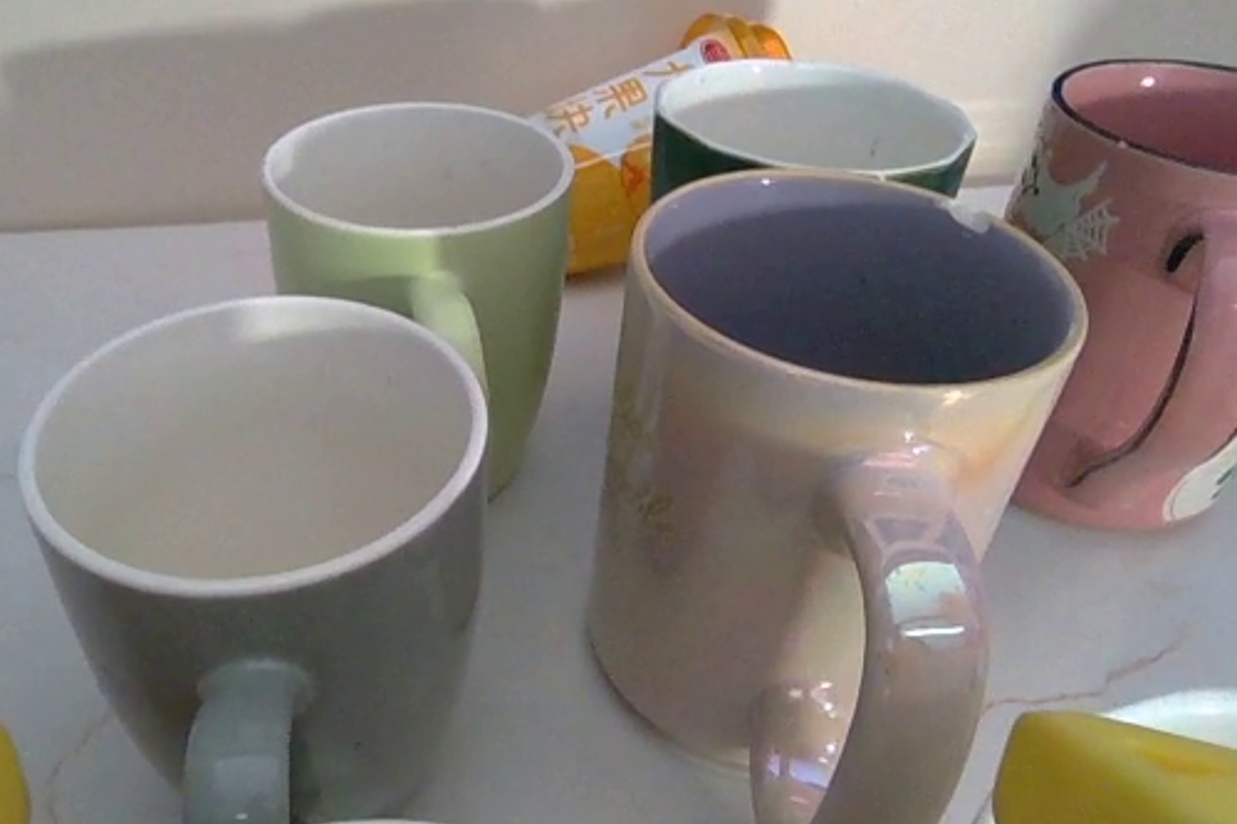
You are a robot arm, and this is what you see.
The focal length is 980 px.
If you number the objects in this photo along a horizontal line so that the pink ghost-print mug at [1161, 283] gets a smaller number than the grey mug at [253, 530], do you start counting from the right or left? right
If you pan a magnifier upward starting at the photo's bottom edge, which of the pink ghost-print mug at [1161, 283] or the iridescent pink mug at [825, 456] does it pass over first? the iridescent pink mug
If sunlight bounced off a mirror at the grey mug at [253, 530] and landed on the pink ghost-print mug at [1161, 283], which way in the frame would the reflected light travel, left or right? right
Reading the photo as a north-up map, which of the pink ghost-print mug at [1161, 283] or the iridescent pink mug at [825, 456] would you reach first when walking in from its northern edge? the pink ghost-print mug
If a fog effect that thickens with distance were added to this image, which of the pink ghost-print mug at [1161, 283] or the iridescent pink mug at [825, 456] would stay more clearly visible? the iridescent pink mug
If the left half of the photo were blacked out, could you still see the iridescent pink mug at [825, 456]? yes
